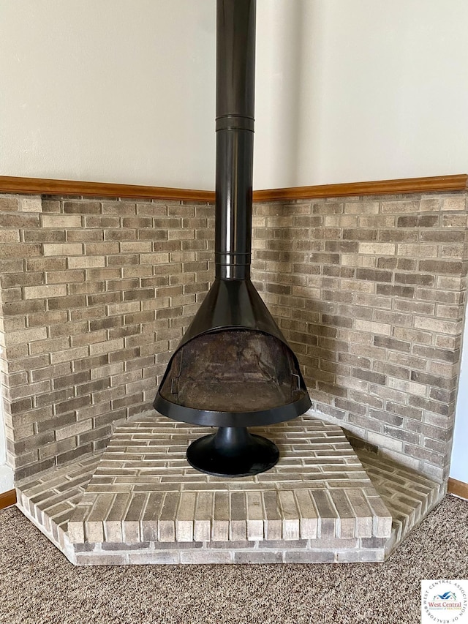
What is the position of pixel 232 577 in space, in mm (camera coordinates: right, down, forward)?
(-4, 927, 1637)

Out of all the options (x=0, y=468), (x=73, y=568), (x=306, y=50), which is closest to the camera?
(x=73, y=568)

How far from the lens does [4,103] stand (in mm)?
1832

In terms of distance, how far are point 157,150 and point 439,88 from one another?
133 centimetres

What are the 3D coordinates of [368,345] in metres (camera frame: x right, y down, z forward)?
(0.65, 0.16, 2.26)

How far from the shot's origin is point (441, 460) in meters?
2.06

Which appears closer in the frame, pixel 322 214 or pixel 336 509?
pixel 336 509

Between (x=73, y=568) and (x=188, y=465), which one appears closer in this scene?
(x=73, y=568)

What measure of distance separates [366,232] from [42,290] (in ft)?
4.89

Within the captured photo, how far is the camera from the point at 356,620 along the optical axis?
1459 millimetres

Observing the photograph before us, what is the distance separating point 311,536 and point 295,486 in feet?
0.68

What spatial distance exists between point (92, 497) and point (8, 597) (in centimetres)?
39

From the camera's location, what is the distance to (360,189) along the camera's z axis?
7.17ft

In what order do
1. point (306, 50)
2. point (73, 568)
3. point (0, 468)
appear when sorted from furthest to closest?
1. point (306, 50)
2. point (0, 468)
3. point (73, 568)

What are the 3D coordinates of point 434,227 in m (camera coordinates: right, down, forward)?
(0.85, -0.35, 1.98)

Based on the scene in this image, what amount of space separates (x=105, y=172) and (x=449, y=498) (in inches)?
85.2

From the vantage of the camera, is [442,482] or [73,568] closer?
[73,568]

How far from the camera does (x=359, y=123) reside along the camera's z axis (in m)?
2.21

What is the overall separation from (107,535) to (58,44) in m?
1.95

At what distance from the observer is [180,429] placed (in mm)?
2307

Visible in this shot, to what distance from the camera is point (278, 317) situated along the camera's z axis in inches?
106

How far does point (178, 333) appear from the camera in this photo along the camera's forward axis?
8.67 feet

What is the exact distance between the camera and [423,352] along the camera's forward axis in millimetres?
2061
